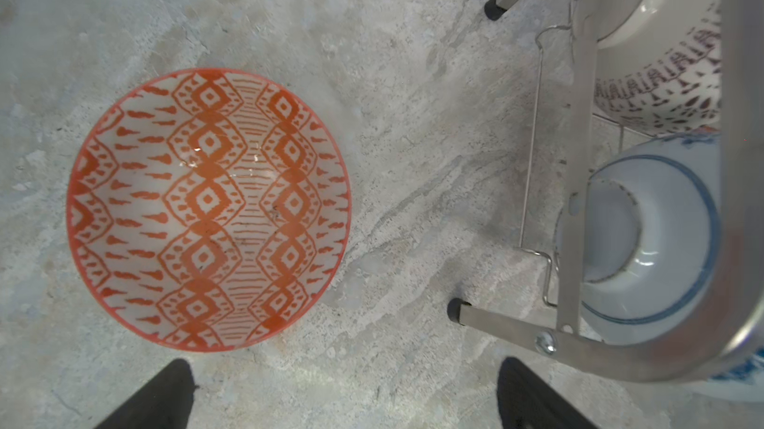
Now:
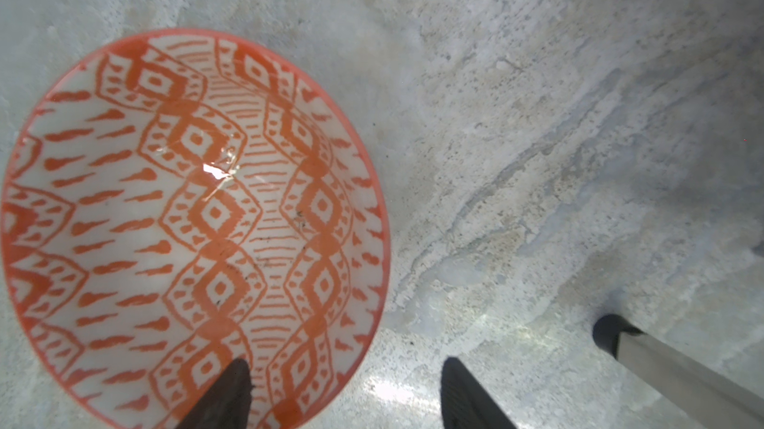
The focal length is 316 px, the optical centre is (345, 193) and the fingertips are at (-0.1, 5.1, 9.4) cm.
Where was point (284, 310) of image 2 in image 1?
[255, 275]
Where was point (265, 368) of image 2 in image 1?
[246, 308]
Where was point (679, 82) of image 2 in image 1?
[487, 168]
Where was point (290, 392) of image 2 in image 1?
[273, 313]
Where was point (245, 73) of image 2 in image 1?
[273, 106]
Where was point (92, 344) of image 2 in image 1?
[115, 273]
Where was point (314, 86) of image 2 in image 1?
[320, 122]
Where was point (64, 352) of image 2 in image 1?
[98, 272]
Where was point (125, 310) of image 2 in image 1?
[133, 258]
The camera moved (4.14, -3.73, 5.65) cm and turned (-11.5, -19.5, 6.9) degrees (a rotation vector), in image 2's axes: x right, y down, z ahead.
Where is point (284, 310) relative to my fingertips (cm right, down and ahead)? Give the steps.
Same point in image 1: (255, 275)
Lens distortion: small
Corrected for the turn = (255, 275) rotated by (11.5, 19.5, -6.9) degrees = (372, 211)
Parallax in y = 211 - 310 = -99 px
Pixels from centre = 211 - 193 = 18 px
Depth = (focal length * move down - pixels from centre * move ahead) / parallax = (316 * (-3.73) - 18 * 5.65) / (-99) = (-1178.68 - 101.7) / (-99) = -1280.38 / (-99) = 12.9 cm
Right of the camera ≈ -2.5 cm
Down from the camera ≈ 4.4 cm
Offset = (right, down, depth) - fingertips = (-2.5, 4.4, 12.9) - (-0.1, 5.1, 9.4) = (-2.4, -0.7, 3.5) cm
Between the fingers? no
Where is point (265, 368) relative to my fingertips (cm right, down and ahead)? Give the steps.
Same point in image 1: (246, 308)
Lens distortion: small
Corrected for the turn = (246, 308) rotated by (11.5, 19.5, -6.9) degrees = (368, 241)
Parallax in y = 241 - 368 = -127 px
Pixels from centre = 241 - 193 = 48 px
Depth = (focal length * move down - pixels from centre * move ahead) / parallax = (316 * (-3.73) - 48 * 5.65) / (-127) = (-1178.68 - 271.2) / (-127) = -1449.88 / (-127) = 11.4 cm
Right of the camera ≈ -2.9 cm
Down from the camera ≈ 5.9 cm
Offset = (right, down, depth) - fingertips = (-2.9, 5.9, 11.4) - (-0.1, 5.1, 9.4) = (-2.8, 0.8, 2.0) cm
Between the fingers? maybe
